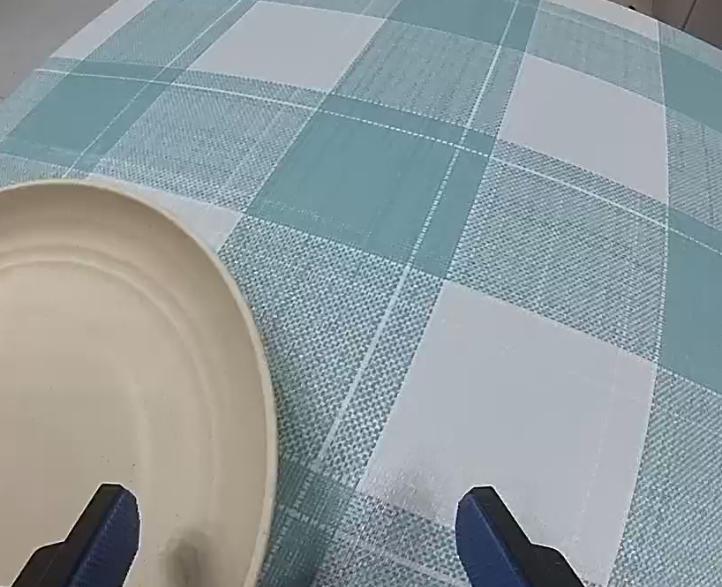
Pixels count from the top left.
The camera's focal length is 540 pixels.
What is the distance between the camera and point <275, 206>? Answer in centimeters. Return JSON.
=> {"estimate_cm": 19.2}
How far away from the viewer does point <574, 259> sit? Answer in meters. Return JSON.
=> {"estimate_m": 0.180}
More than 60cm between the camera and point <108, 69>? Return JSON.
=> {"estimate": false}
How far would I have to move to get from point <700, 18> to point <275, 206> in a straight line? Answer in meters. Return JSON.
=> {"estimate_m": 0.869}
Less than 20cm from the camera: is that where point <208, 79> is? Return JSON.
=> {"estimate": false}
